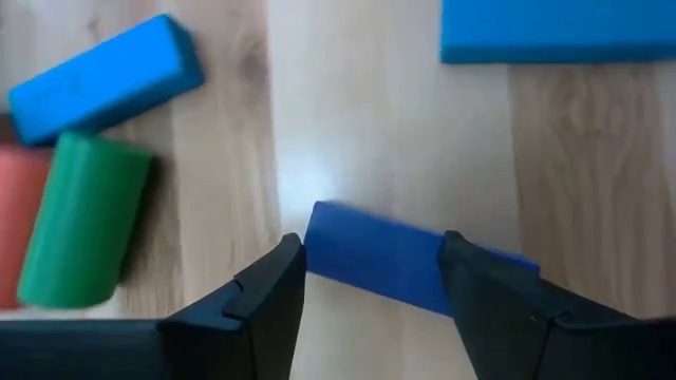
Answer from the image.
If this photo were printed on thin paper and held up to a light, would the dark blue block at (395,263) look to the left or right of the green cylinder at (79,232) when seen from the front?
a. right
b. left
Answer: a
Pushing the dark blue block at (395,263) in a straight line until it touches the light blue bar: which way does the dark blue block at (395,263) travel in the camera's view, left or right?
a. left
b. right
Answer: a
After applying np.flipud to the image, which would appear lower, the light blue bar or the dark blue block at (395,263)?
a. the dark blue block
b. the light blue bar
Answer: b
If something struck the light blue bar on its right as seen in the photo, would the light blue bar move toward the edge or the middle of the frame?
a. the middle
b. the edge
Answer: b
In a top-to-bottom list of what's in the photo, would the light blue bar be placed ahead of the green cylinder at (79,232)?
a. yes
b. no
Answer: a
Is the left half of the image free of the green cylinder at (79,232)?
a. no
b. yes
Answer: a
